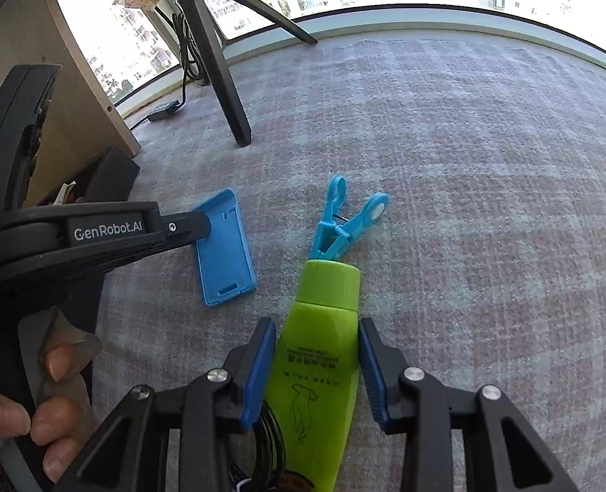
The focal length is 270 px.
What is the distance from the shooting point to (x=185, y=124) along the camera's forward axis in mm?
261

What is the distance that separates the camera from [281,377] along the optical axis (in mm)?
106

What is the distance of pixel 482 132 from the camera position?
0.146 metres

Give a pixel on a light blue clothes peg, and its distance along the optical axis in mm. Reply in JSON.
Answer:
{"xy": [349, 225], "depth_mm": 134}

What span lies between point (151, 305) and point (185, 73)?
0.717 feet

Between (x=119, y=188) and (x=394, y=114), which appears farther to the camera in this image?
(x=119, y=188)

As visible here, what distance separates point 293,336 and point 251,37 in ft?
1.208

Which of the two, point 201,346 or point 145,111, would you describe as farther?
point 145,111

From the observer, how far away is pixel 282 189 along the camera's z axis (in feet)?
0.569

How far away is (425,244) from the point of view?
0.131 m

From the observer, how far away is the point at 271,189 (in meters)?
0.177

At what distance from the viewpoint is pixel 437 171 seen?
145mm

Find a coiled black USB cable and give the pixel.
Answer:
(271, 465)

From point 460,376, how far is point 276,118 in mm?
225

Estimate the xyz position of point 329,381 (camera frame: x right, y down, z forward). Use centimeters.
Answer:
(1.1, 5.6, 10.0)

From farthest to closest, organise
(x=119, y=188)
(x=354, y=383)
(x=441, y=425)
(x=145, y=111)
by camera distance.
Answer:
(x=145, y=111), (x=119, y=188), (x=354, y=383), (x=441, y=425)

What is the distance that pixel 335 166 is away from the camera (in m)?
0.169

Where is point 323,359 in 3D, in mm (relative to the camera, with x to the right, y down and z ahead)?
(8, 47, 103)

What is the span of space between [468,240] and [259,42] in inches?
13.22
